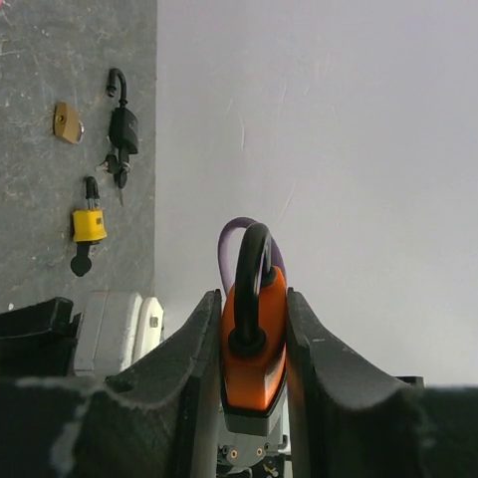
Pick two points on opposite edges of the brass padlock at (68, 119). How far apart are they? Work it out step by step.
True size ≈ 3.8 cm
Opposite edges: (68, 106), (68, 142)
Size in the image = 142 − 106 = 36 px
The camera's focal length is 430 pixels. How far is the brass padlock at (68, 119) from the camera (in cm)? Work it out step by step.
Depth = focal length × true size ÷ size in the image = 430 × 3.8 ÷ 36 = 45.4 cm
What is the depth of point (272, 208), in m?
0.88
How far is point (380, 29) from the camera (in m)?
0.82
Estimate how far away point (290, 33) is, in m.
0.83
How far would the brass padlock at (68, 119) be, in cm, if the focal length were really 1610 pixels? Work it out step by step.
Depth = focal length × true size ÷ size in the image = 1610 × 3.8 ÷ 36 = 169.9 cm
